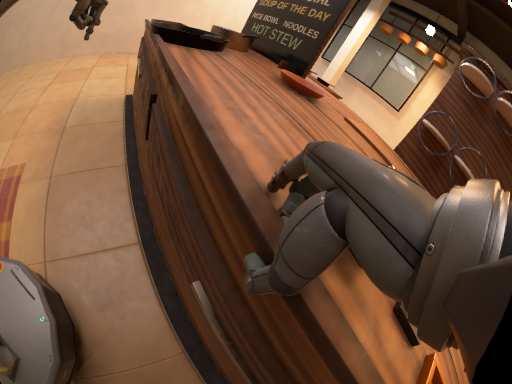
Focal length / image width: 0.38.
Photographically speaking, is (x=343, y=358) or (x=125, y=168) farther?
(x=125, y=168)

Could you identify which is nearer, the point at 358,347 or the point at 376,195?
the point at 376,195

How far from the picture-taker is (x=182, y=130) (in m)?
0.319

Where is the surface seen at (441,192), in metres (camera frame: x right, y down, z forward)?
(1.301, 0.004, 0.901)

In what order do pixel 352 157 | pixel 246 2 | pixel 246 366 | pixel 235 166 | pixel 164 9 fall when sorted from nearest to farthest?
1. pixel 352 157
2. pixel 235 166
3. pixel 246 366
4. pixel 164 9
5. pixel 246 2

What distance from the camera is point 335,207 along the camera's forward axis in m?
0.081

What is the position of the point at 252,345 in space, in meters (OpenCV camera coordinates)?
(-0.005, 0.222, 0.216)

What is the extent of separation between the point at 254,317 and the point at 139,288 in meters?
0.789

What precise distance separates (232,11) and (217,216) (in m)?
4.638

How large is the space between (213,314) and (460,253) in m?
0.369

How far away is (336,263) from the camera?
0.210 metres

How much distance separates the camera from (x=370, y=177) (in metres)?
0.071

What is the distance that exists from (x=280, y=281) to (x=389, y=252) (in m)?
0.068

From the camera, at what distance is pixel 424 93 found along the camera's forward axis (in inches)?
111.21

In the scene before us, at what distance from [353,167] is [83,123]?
1.977 m

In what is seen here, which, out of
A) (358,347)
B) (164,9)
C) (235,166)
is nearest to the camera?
(358,347)

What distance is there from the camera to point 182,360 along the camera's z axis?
58.7 cm

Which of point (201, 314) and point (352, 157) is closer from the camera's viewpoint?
point (352, 157)

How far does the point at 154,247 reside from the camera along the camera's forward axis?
2.767 feet

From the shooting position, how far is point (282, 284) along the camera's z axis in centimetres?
10.3

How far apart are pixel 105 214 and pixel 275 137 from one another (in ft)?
3.458

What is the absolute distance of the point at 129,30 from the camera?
211.6 cm

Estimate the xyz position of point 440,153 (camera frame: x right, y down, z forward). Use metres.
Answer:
(1.273, -0.266, 0.871)
